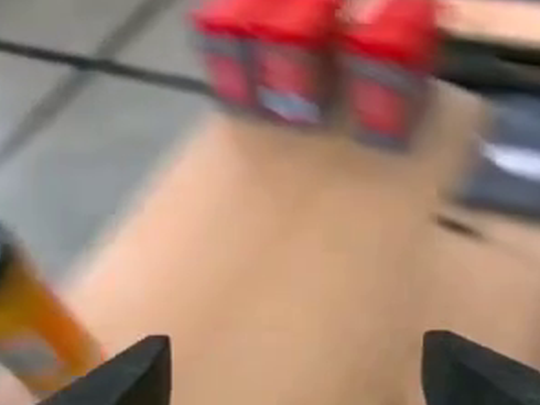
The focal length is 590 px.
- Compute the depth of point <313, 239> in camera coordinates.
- Approximately 36.9 cm
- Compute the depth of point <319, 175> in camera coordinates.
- Approximately 40.7 cm
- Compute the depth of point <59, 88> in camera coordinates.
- Approximately 229.3 cm
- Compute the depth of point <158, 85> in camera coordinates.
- Approximately 219.7 cm
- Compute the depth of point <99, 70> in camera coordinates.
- Approximately 233.1 cm
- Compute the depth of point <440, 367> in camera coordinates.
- Approximately 9.6 cm
